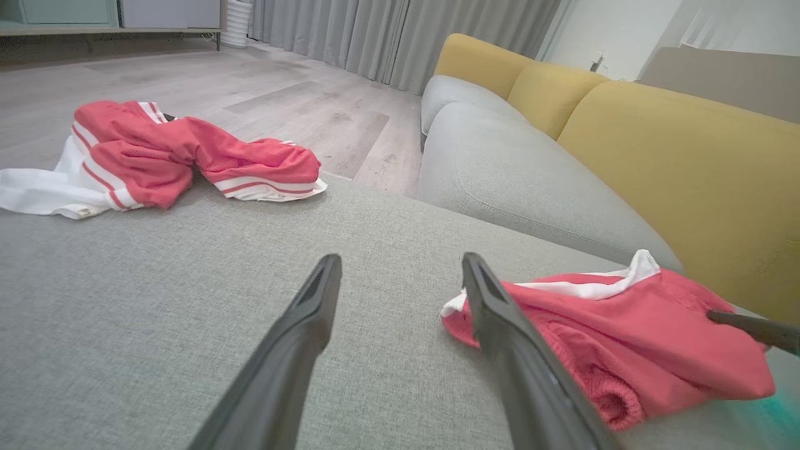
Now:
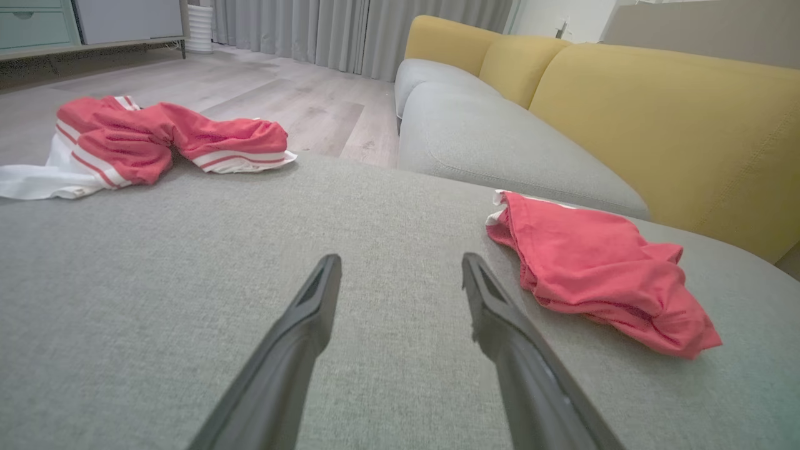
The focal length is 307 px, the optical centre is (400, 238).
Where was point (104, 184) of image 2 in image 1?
[112, 204]
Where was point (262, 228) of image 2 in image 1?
[283, 280]
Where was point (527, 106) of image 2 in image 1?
[556, 137]
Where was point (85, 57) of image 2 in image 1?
[122, 39]
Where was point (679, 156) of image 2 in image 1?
[719, 216]
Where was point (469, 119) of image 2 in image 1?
[501, 150]
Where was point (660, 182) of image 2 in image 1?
[697, 240]
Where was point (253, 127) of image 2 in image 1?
[284, 154]
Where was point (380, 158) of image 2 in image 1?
[401, 173]
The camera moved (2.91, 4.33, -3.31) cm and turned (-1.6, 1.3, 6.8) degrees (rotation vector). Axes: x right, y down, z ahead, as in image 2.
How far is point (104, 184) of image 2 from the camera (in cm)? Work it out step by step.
Match in image 1: (112, 204)
Lens distortion: too large to triangulate
Depth by eye ≈ 26.1 cm
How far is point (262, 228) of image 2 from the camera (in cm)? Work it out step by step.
Match in image 1: (283, 280)
Lens distortion: small
Without the rotation = (283, 280) rotated by (1.6, -1.3, -6.8) degrees = (281, 286)
Parallax in y = 286 - 228 = 58 px
Pixels from centre = 286 - 238 = 48 px
Depth = (focal length × move down - pixels from centre × move ahead) / parallax = (307 × 4.33 - 48 × (-3.31)) / 58 = (1329.31 - (-158.88)) / 58 = 1488.19 / 58 = 25.7 cm
